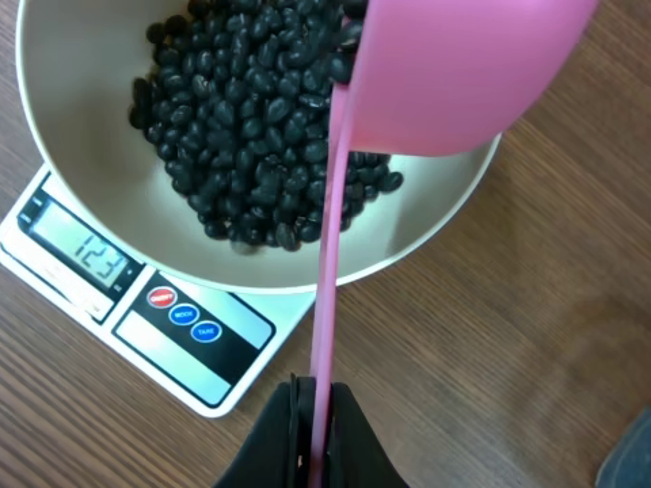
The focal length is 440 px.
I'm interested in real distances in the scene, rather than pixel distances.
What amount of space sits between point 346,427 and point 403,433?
0.20 meters

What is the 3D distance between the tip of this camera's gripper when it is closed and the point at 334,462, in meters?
0.03

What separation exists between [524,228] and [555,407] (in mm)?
105

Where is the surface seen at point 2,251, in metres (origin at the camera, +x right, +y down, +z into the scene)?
(-0.166, 0.004, 0.220)

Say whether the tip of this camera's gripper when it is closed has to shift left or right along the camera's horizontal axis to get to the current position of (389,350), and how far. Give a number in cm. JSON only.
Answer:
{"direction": "right", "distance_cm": 3.9}

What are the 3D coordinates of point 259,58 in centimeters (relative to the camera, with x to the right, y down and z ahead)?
(-2.9, -8.2, 19.4)

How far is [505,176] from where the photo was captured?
258mm

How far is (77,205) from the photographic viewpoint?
0.14 m

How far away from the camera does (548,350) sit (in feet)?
0.84

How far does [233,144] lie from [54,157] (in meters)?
0.07

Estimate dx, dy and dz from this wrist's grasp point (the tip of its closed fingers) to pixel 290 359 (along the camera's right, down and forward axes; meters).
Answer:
(-0.017, 0.030, 0.150)

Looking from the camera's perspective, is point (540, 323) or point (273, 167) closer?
point (273, 167)

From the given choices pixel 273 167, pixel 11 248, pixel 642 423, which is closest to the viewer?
pixel 273 167

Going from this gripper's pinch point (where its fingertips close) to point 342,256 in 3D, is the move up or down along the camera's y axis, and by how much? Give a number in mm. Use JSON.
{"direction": "up", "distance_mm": 29}

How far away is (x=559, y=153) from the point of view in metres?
0.26

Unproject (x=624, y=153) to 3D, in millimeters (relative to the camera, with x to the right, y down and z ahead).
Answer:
(178, -54, 264)

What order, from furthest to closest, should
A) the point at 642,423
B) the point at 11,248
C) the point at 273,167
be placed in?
the point at 642,423 → the point at 11,248 → the point at 273,167

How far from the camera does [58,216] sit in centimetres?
22.0

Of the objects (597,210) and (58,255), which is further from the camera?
(597,210)

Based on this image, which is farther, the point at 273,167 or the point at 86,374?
the point at 86,374

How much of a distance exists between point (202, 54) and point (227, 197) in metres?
0.06

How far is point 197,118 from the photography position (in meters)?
0.20

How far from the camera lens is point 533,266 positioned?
0.845 ft

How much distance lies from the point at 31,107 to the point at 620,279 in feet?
0.99

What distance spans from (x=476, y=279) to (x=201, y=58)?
7.31 inches

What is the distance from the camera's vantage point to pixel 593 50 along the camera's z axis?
10.45 inches

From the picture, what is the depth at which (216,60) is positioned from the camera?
0.19m
